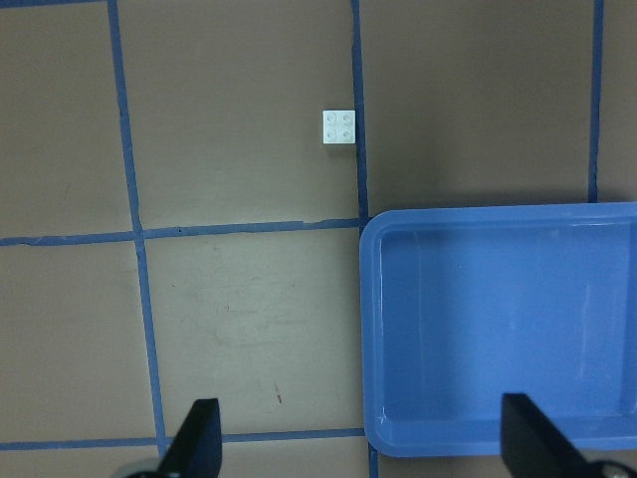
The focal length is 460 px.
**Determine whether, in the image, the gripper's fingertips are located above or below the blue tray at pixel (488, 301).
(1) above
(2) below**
(2) below

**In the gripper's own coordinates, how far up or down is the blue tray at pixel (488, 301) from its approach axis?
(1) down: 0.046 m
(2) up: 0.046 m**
(1) down: 0.046 m

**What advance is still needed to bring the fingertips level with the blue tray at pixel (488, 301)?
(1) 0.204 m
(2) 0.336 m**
(2) 0.336 m

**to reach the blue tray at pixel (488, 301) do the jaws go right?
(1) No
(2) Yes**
(2) Yes

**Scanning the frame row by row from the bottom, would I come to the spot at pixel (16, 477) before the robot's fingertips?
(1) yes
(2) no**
(1) yes

